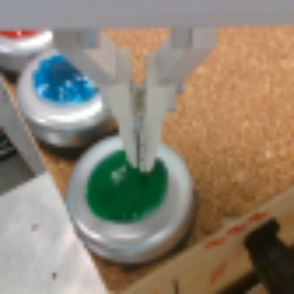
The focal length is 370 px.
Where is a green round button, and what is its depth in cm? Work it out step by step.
Location: (131, 190)
Opposite edges: (89, 178), (163, 199)
Apparent size = sqrt((163 - 89)**2 + (199 - 178)**2) = 77 px
Real size ~ 3.9 cm
Depth = focal length * real size / apparent size = 370 * 3.9 / 77 = 18.7 cm
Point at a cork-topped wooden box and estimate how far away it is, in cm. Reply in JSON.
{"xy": [229, 106], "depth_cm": 25.5}
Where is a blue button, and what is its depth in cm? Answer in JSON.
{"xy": [61, 85], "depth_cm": 22.0}
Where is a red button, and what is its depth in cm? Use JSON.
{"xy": [22, 40], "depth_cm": 25.4}
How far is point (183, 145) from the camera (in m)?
0.24
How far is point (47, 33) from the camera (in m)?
0.26
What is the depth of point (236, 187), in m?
0.22
